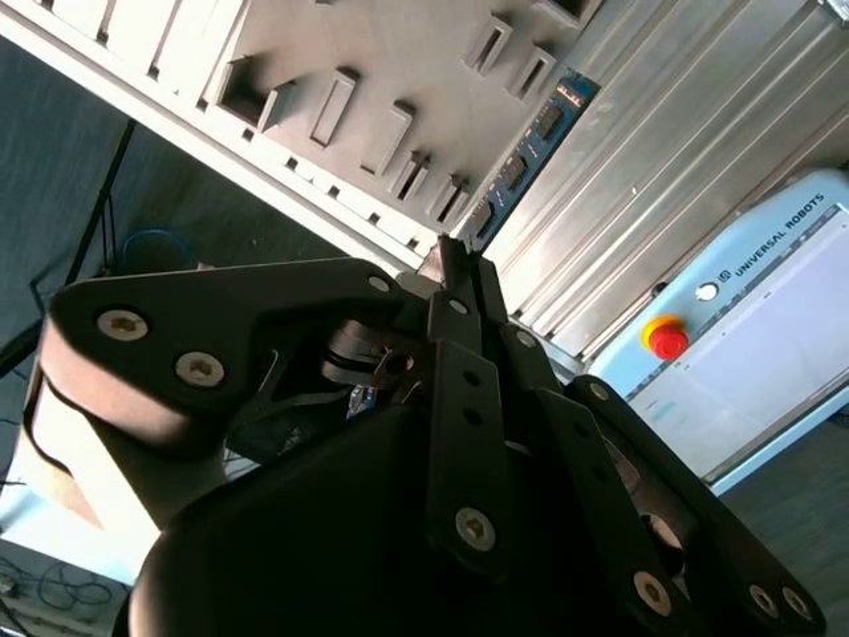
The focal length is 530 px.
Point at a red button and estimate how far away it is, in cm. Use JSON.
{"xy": [667, 341], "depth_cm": 42.7}
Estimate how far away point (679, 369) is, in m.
0.469
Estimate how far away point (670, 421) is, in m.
0.501
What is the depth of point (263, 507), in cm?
6.4
